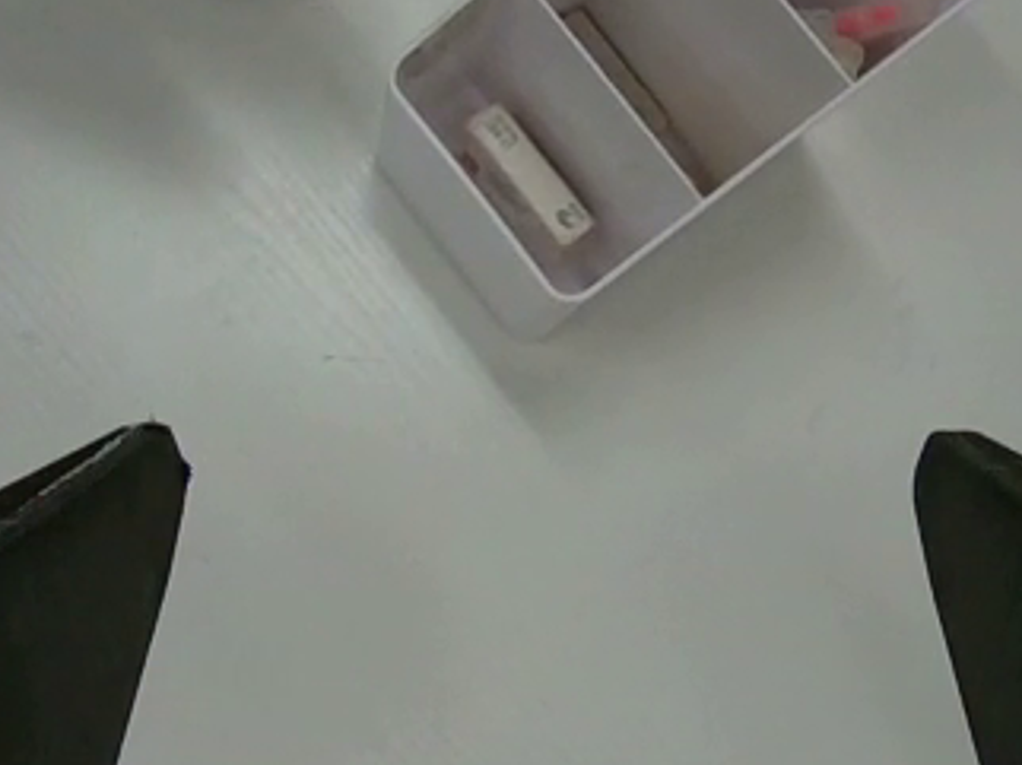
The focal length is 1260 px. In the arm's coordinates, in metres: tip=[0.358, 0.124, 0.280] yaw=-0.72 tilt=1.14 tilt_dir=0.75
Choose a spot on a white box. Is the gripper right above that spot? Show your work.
White box: pixel (458, 217)
Spot straight below the gripper: (365, 568)
Offset right in the image ≈ 0.022 m
Offset up in the image ≈ 0.108 m
Image right, in the arm's axes = (cos(yaw), sin(yaw)) = (cos(-0.72), sin(-0.72)) = (0.752, -0.659)
Image up, in the arm's axes = (-sin(yaw), cos(yaw)) = (0.659, 0.752)
Move = offset right × image right + offset up × image up = 0.022 × (0.752, -0.659) + 0.108 × (0.659, 0.752) = (0.088, 0.067) m
Goal = tip + move = (0.358, 0.124) + (0.088, 0.067) = (0.446, 0.191) m
Distance to move = √(0.088² + 0.067²) = 0.111 m
Lined up (within 0.02 m)? 0.111 ≥ 0.02, so no
